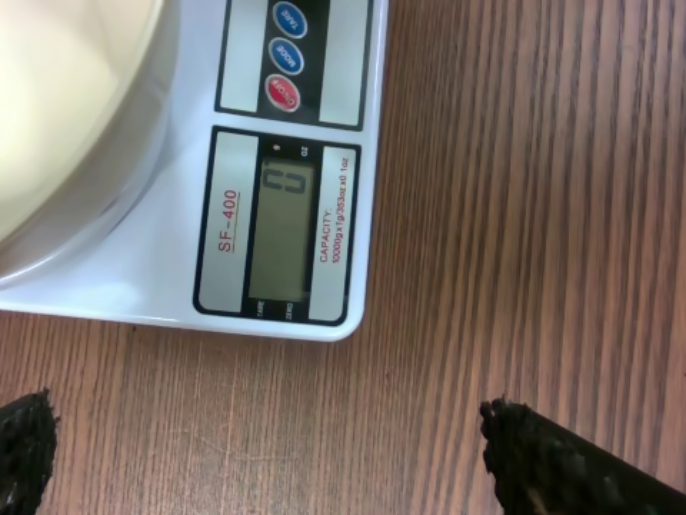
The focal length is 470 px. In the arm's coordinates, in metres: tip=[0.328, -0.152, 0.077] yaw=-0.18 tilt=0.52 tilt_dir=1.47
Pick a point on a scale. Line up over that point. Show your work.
Scale: at (233, 255)
Going straight down, the gripper lands at: (289, 359)
Offset right in the image ≈ -0.019 m
Offset up in the image ≈ 0.039 m
Image right, in the arm's axes = (cos(yaw), sin(yaw)) = (cos(-0.18), sin(-0.18)) = (0.984, -0.179)
Image up, in the arm's axes = (-sin(yaw), cos(yaw)) = (0.179, 0.984)
Move = offset right × image right + offset up × image up = -0.019 × (0.984, -0.179) + 0.039 × (0.179, 0.984) = (-0.012, 0.042) m
Target = tip + move = (0.328, -0.152) + (-0.012, 0.042) = (0.316, -0.110) m
Length of the move = √((-0.012)² + 0.042²) = 0.044 m
Lined up before the move (within 0.02 m)? 0.044 ≥ 0.02, so no
